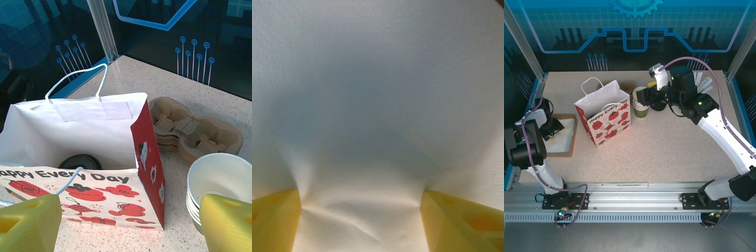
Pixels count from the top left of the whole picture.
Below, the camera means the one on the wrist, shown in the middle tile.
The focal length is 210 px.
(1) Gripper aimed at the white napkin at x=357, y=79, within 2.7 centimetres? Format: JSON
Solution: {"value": false}
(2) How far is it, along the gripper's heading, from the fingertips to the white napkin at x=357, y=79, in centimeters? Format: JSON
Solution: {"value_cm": 1.0}
